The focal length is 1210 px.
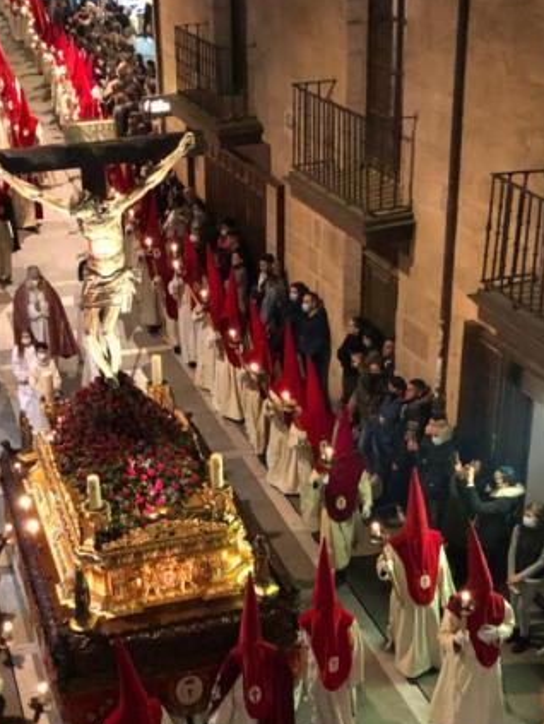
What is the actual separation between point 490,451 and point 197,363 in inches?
231

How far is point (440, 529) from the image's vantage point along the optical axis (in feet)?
38.9

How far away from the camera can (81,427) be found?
464 inches

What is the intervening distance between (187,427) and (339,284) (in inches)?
170

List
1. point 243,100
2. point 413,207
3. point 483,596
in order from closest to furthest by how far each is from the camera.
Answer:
point 483,596, point 413,207, point 243,100

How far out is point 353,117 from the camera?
14.3 metres

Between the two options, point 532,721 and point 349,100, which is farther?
point 349,100

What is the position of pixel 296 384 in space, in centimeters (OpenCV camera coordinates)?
(27, 26, 1346)

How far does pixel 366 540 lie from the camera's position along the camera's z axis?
13.1 metres

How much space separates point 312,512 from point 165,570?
11.4 feet

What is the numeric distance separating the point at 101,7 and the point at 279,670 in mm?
30547

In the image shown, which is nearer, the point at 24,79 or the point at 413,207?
the point at 413,207

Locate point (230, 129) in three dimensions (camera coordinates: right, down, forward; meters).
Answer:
(-0.62, -3.34, 18.07)

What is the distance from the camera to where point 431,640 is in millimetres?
10633

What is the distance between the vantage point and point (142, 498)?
10.6 m

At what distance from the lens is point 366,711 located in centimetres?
1024

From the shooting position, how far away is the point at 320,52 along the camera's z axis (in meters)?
15.6

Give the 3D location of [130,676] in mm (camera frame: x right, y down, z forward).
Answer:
(-925, 2060, 7739)

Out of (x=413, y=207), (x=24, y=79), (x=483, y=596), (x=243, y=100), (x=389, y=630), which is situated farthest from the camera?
(x=24, y=79)

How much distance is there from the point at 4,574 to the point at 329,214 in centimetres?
547

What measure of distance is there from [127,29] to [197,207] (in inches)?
632

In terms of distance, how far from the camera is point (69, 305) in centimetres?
1983

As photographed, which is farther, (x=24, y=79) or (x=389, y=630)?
(x=24, y=79)
